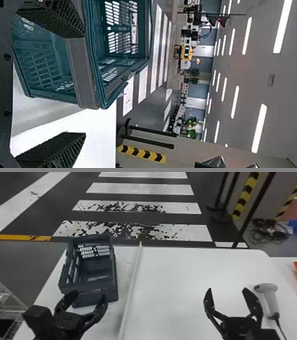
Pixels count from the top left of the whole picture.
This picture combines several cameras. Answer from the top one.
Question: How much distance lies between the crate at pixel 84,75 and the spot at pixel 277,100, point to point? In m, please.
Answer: about 3.93 m

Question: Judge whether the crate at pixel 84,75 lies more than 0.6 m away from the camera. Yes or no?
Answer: no

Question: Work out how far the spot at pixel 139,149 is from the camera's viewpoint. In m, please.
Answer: about 2.50 m

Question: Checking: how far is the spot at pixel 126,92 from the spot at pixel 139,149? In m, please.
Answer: about 0.95 m

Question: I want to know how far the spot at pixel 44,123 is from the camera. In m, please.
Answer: about 0.30 m

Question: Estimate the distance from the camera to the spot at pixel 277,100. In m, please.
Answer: about 3.14 m

